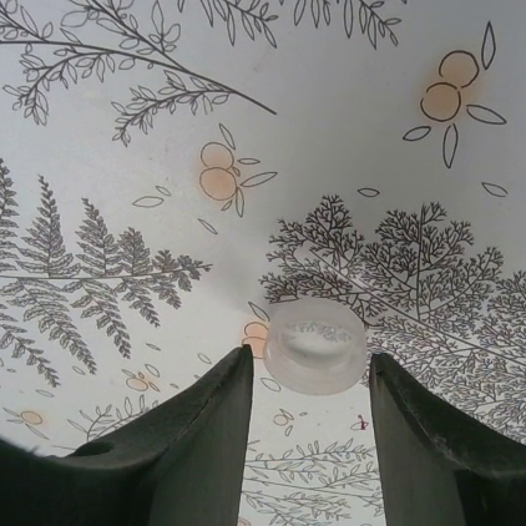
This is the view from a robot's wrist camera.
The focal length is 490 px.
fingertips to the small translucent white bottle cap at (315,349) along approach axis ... 0.9 cm
